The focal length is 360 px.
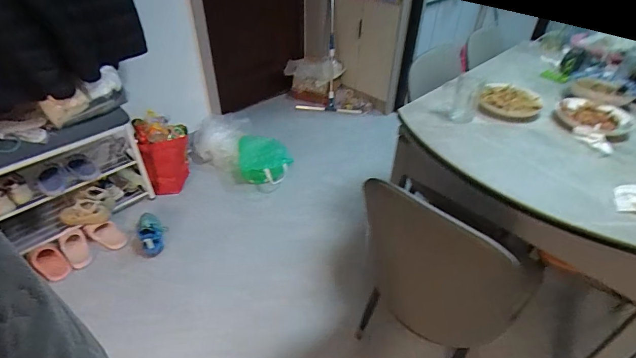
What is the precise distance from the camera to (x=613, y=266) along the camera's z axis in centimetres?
84.3

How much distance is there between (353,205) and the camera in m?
1.873

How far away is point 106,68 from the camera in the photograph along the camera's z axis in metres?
1.475

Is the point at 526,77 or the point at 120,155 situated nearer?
the point at 526,77

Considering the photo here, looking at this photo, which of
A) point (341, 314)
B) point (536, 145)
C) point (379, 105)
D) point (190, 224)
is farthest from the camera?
point (379, 105)

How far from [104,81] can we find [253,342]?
122.2 cm

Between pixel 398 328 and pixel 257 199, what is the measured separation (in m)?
0.939

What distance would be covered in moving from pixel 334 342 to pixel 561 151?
37.91 inches

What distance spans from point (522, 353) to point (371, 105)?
1.750 m

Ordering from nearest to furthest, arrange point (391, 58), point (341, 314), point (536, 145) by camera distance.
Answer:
point (536, 145) → point (341, 314) → point (391, 58)

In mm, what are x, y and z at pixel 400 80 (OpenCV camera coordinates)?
(582, -689, 2517)

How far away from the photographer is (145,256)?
5.283ft

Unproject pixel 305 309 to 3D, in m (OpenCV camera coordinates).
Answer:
(-0.053, 0.529, 1.460)

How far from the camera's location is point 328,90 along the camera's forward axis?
8.458ft

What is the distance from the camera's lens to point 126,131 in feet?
5.649

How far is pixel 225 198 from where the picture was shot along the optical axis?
1885 mm

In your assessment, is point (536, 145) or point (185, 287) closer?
point (536, 145)

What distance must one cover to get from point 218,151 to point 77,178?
67.5 centimetres

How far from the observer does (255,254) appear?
169.1cm

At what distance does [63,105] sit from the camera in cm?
140.7

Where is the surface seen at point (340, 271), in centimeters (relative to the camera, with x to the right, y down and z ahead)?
(10.2, 41.7, 161.4)

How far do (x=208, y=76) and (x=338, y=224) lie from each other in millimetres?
1433
